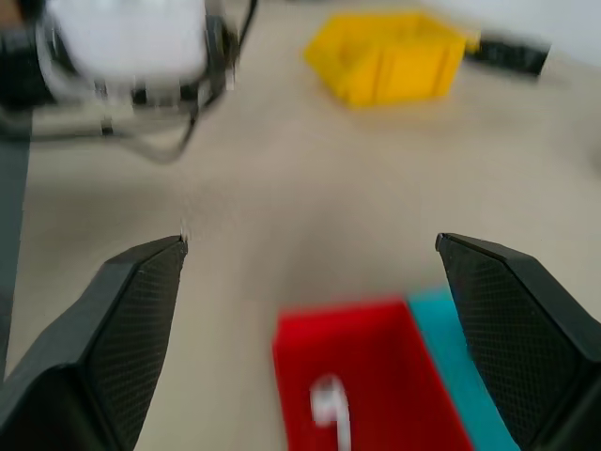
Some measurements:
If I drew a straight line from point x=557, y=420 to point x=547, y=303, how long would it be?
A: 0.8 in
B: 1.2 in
A
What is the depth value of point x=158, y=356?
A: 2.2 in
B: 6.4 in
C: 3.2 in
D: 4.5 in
C
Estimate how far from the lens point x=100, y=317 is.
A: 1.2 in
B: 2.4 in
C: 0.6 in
B
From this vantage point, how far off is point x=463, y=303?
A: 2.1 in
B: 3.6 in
B
